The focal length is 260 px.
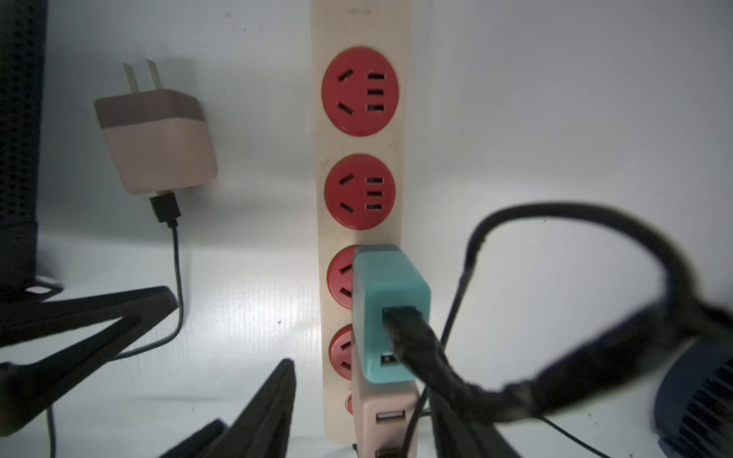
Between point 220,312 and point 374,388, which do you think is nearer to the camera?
point 374,388

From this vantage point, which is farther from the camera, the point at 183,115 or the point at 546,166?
the point at 546,166

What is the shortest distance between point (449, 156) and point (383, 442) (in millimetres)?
144

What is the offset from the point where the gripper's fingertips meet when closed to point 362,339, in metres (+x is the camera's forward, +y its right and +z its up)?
(0.007, 0.000, 0.008)

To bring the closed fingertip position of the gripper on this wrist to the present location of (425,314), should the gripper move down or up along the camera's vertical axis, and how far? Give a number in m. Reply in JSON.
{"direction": "up", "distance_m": 0.019}

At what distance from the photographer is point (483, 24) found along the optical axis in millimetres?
145

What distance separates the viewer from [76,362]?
111 millimetres

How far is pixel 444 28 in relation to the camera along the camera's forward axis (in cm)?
14.5

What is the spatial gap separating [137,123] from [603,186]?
274 mm

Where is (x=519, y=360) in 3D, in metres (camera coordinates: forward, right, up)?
(0.196, 0.121, -0.096)

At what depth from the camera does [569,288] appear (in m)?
0.18

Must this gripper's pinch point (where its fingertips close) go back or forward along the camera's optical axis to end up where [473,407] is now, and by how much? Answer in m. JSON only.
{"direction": "back", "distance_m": 0.034}

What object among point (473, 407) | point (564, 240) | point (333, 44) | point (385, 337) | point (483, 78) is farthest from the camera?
point (564, 240)

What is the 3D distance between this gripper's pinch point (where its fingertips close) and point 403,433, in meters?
0.04

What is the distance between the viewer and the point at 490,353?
0.19 meters

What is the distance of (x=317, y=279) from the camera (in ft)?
0.58

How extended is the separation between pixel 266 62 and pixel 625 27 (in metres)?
0.21

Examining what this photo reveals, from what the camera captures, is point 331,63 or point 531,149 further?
point 531,149

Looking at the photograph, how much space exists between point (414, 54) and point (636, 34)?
130mm

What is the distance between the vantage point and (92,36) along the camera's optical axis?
0.14 metres

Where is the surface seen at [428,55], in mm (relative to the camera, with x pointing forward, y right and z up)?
(148, 40, 91)

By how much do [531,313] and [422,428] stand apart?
121 millimetres

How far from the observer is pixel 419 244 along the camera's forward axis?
173mm

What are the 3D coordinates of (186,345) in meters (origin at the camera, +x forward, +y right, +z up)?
(0.185, -0.125, -0.081)

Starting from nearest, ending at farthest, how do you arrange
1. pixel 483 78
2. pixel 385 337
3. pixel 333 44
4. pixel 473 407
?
pixel 473 407 → pixel 385 337 → pixel 333 44 → pixel 483 78

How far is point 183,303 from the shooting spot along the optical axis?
17.5 centimetres

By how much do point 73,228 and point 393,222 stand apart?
0.20m
